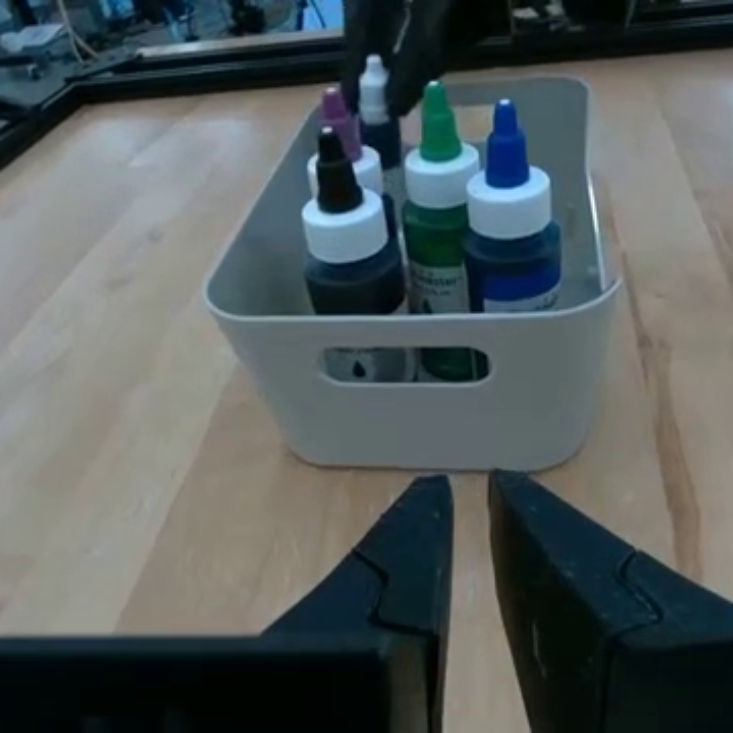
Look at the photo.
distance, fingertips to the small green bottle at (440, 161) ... 0.15 m.
